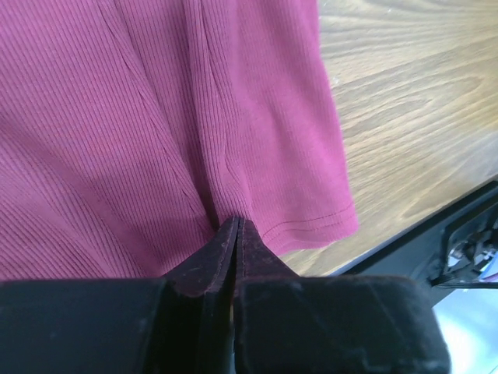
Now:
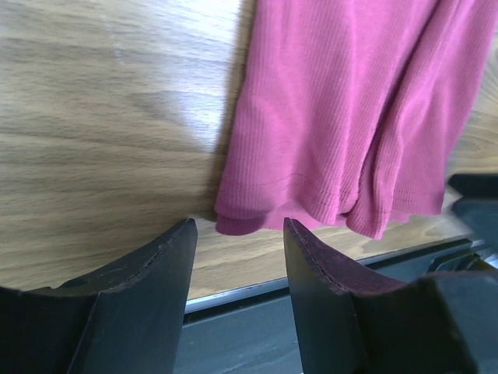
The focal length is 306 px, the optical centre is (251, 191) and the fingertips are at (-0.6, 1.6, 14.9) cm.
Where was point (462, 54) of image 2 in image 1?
[279, 46]
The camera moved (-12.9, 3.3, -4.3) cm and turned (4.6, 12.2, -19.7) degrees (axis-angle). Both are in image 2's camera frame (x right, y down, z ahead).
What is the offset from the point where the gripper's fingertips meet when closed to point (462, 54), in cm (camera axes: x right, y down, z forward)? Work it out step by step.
In image 1: (279, 46)
Lens distortion: small
Without the rotation = (279, 46) rotated by (-4.6, -12.2, 19.7) degrees = (256, 82)
Disparity in x = 256 - 462 = -206 px
Pixels from centre = 256 - 251 = 5 px
Depth = (focal length * move right - pixels from centre * move ahead) / disparity = (306 * (-12.9) - 5 * (-4.3)) / (-206) = (-3947.4 - (-21.5)) / (-206) = -3925.9 / (-206) = 19.1 cm
Right of the camera ≈ 13.4 cm
Down from the camera ≈ -8.6 cm
From the fingertips = (right, down, depth) - fingertips = (13.4, -8.6, 19.1) - (-0.6, 1.6, 14.9) = (14.0, -10.2, 4.2) cm
Between the fingers? no
